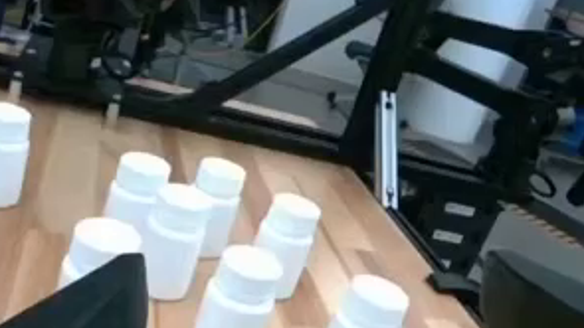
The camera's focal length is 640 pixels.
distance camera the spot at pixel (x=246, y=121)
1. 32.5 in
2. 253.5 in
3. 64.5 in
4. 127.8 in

1

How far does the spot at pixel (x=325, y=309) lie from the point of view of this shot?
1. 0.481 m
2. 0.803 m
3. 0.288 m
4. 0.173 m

1

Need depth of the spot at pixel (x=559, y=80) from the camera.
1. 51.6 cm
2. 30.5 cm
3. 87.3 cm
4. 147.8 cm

3

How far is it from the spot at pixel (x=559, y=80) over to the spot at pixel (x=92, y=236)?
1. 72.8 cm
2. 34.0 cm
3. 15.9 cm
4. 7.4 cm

1

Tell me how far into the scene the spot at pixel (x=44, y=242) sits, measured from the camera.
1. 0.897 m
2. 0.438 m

2

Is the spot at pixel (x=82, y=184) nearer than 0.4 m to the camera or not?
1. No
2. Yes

1

